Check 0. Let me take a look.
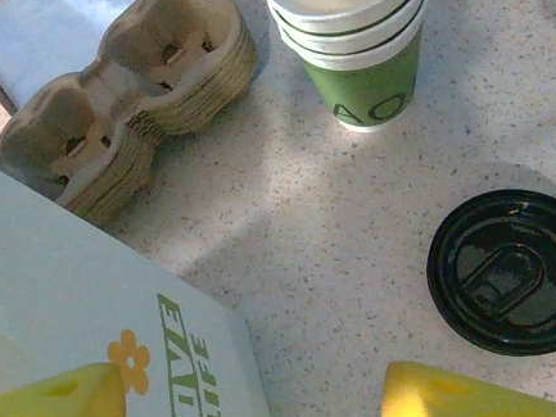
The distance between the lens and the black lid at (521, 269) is 293mm.
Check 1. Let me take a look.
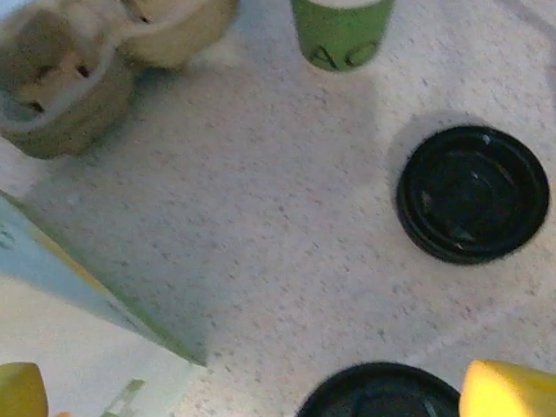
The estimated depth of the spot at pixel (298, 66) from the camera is 417mm.
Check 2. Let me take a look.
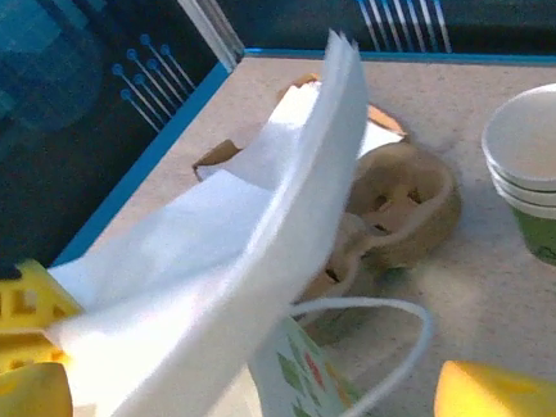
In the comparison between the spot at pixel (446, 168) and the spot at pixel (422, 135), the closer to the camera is the spot at pixel (446, 168).
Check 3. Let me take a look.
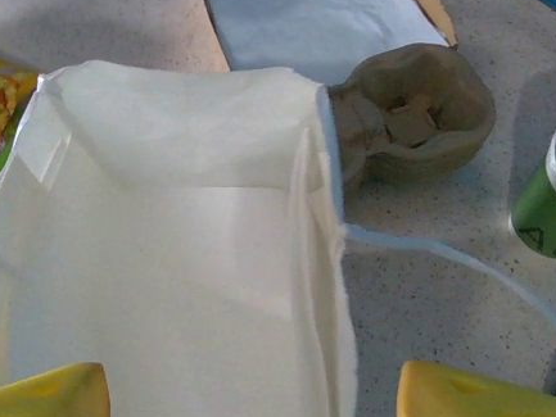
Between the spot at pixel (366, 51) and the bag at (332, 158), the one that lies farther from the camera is the spot at pixel (366, 51).
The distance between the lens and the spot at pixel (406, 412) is 91mm.
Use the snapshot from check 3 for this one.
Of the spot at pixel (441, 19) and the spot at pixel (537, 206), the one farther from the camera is the spot at pixel (441, 19).
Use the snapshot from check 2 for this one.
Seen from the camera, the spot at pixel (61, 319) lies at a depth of 206mm.
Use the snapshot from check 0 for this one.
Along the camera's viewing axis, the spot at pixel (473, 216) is 294mm out.
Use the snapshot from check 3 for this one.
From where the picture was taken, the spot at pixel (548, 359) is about 395mm away.
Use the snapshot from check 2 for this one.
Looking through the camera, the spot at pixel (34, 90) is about 730mm away.
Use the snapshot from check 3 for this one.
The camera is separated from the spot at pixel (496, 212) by 449mm.
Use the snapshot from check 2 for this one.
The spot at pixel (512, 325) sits 428mm from the camera.
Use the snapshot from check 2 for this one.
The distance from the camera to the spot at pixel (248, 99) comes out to 819mm.
